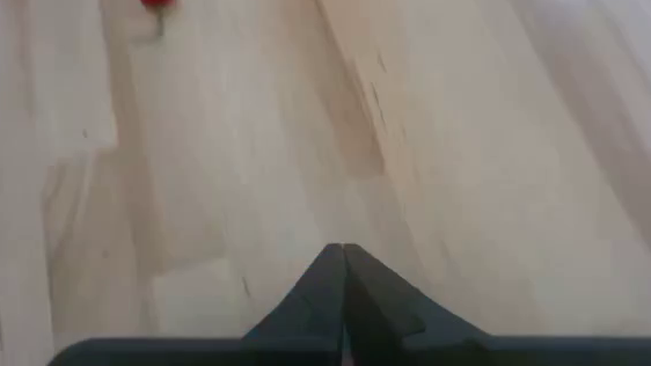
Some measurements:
What's the as-the-crow-flies distance from the surface at [521, 298] to the surface at [580, 70]? Answer: 14.0 cm
What is the distance between the camera and the surface at [30, 292]? Answer: 18.4 cm
how far the surface at [525, 1] from the surface at [220, 246] Answer: 23.7 cm
